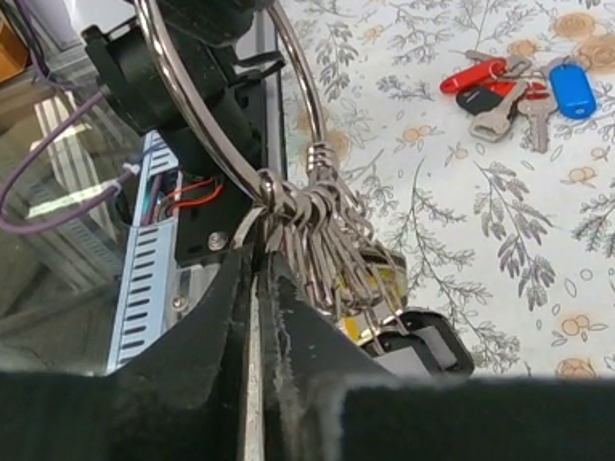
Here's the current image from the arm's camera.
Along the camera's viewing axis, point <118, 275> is 0.470 m out.
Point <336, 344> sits 0.091 m from the camera.
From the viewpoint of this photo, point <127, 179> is 0.535 m away.
